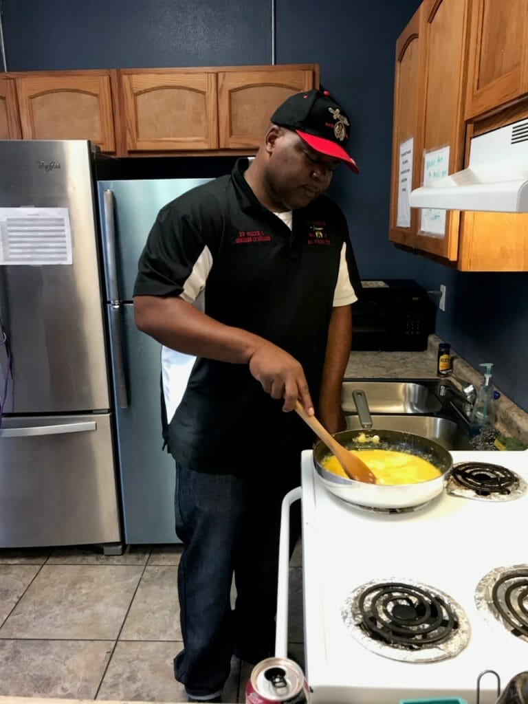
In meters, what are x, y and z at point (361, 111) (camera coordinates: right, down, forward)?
(0.52, -1.28, 2.99)

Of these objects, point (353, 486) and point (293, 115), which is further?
point (293, 115)

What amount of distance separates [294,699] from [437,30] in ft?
5.43

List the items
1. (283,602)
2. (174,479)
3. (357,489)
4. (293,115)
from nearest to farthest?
(283,602) < (357,489) < (293,115) < (174,479)

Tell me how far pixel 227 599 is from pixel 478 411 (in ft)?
3.03

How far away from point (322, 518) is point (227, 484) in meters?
0.44

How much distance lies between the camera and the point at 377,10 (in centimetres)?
288

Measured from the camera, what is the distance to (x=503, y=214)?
4.58 ft

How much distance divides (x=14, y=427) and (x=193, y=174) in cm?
160

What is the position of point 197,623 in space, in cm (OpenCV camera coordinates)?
(-19, 77, 160)

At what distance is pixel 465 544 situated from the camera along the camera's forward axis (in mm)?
1003

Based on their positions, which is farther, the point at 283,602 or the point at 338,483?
the point at 338,483

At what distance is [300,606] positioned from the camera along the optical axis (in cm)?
214

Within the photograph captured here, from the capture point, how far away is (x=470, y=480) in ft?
4.02

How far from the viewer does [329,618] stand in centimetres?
82

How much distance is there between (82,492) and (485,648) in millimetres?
2081

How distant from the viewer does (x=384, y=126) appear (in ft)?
9.86

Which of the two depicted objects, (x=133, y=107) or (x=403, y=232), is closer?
(x=403, y=232)

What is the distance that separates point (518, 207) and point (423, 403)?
56.8 inches

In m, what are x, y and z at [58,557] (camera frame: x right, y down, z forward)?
(-0.94, 0.94, 2.57)

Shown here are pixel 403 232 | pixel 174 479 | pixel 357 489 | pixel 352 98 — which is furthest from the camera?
pixel 352 98

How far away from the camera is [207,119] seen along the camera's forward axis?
8.87 ft

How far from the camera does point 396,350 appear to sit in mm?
2604
